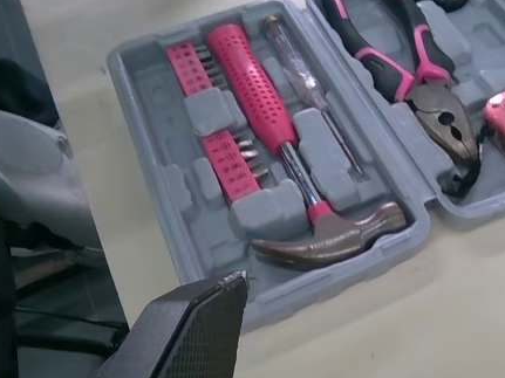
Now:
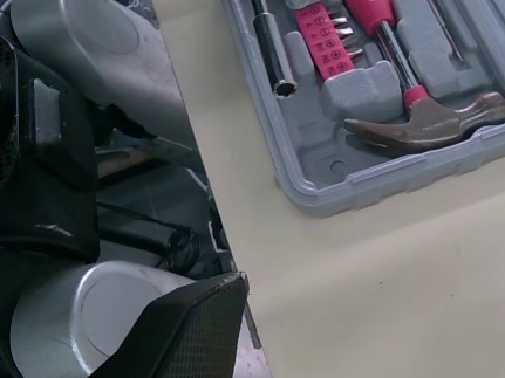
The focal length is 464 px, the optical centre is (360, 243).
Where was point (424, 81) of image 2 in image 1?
[326, 196]
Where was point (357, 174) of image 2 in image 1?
[266, 294]
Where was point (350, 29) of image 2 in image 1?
[256, 151]
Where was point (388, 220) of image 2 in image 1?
[301, 333]
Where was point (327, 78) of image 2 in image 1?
[234, 201]
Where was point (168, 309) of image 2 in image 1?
on the gripper
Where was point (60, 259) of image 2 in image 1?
out of view
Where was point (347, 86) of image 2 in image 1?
[253, 207]
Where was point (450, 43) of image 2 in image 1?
[349, 158]
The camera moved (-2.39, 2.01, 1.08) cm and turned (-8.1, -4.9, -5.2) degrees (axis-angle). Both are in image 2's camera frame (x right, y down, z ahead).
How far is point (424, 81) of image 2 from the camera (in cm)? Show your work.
Same point in image 1: (326, 196)
Lens distortion: small
With the camera's turn undone = (326, 196) rotated by (8.1, 4.9, 5.2) degrees = (373, 127)
Disparity in x = 373 - 424 = -51 px
Pixels from centre = 373 - 360 = 13 px
Depth = (focal length * move right - pixels from centre * move ahead) / disparity = (464 * (-2.39) - 13 * 1.08) / (-51) = (-1108.96 - 14.04) / (-51) = -1123 / (-51) = 22.0 cm
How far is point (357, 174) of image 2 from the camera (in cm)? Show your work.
Same point in image 1: (266, 294)
Lens distortion: small
With the camera's turn undone = (266, 294) rotated by (8.1, 4.9, 5.2) degrees = (306, 221)
Disparity in x = 306 - 357 = -51 px
Pixels from centre = 306 - 360 = -54 px
Depth = (focal length * move right - pixels from centre * move ahead) / disparity = (464 * (-2.39) - (-54) * 1.08) / (-51) = (-1108.96 - (-58.32)) / (-51) = -1050.64 / (-51) = 20.6 cm
